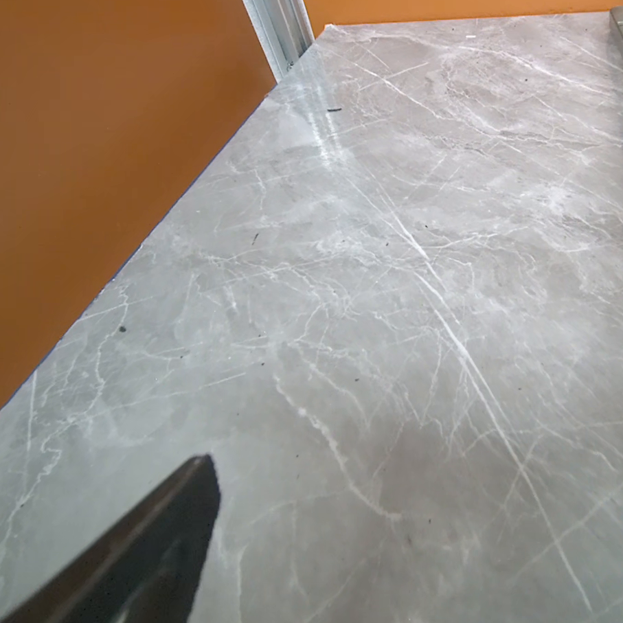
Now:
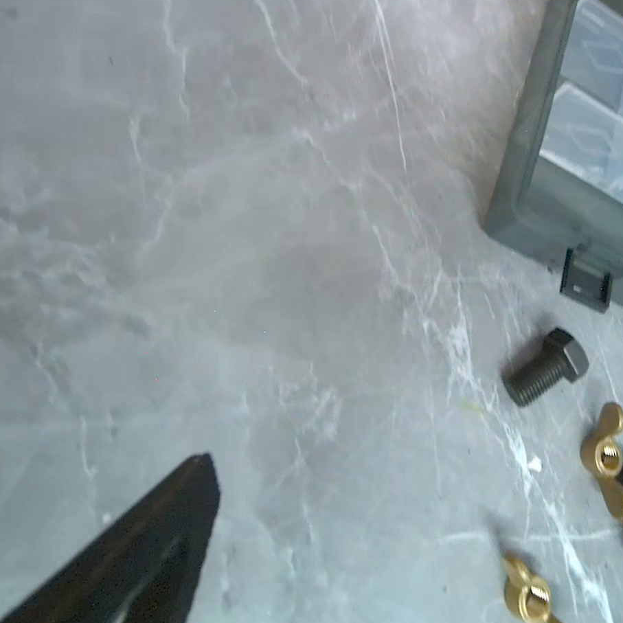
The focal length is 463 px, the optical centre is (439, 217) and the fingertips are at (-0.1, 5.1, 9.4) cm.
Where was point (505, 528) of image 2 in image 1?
out of view
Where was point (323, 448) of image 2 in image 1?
out of view
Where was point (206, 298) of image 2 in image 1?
out of view
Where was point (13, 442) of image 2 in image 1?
out of view
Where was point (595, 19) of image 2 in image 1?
out of view
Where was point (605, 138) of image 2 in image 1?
out of view
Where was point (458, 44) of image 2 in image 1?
[578, 335]
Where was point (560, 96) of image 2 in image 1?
out of view
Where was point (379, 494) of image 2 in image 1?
out of view
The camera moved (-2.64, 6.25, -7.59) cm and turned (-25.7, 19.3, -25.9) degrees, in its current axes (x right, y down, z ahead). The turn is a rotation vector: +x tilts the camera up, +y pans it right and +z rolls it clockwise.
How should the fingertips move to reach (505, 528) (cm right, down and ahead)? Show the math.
Match in image 1: out of view, so can't triangulate
Depth by eye ~ 21.9 cm
Right of the camera ~ 3.1 cm
Down from the camera ~ 13.8 cm
Offset = (right, down, depth) - fingertips = (3.1, 13.8, 21.9) - (-0.1, 5.1, 9.4) = (3.2, 8.7, 12.5) cm
Would closing now pinch that exact spot? no
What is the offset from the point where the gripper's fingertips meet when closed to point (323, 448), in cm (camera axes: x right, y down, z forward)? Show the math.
Match in image 1: out of view, so can't triangulate
Depth by eye ~ 20.0 cm
Right of the camera ~ -5.0 cm
Down from the camera ~ 9.3 cm
Offset = (right, down, depth) - fingertips = (-5.0, 9.3, 20.0) - (-0.1, 5.1, 9.4) = (-4.9, 4.2, 10.6) cm
Would closing now pinch that exact spot? no
